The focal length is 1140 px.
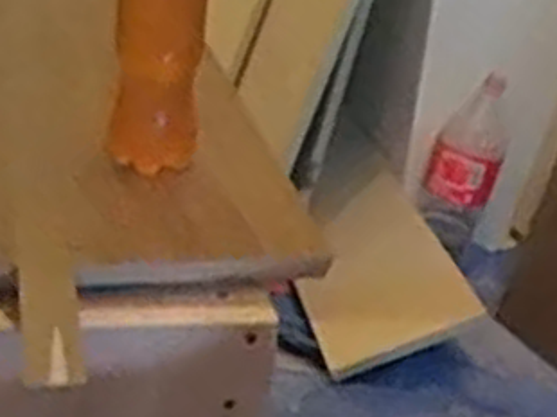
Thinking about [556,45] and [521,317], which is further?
[556,45]

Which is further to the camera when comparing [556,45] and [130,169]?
[556,45]

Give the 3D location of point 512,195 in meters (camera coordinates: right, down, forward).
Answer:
(0.337, -0.020, 1.637)

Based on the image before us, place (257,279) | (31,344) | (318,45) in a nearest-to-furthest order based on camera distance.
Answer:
1. (31,344)
2. (257,279)
3. (318,45)

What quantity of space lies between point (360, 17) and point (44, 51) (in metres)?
0.426

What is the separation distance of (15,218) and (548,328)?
762 millimetres

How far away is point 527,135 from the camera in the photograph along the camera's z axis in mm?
1590

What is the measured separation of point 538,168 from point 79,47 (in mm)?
710

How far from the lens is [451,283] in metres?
1.646

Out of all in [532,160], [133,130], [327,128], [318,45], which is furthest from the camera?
[318,45]

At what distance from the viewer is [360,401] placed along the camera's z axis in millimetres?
1278

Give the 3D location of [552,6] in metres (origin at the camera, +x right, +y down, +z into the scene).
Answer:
(0.379, -0.280, 1.562)

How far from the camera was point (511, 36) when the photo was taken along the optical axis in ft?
5.096

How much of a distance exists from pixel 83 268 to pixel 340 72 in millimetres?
824

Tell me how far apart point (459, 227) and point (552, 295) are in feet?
1.016

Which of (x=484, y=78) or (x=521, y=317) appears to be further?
(x=484, y=78)

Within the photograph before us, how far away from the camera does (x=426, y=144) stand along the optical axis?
5.089 feet

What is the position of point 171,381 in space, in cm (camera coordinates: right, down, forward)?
(-6.0, 9.8, 64.6)

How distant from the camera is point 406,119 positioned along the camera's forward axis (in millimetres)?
1659

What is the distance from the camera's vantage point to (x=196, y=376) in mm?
650

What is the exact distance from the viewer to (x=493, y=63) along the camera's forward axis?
5.097 feet

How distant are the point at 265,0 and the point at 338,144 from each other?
0.864ft

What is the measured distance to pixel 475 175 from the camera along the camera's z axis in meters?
1.538
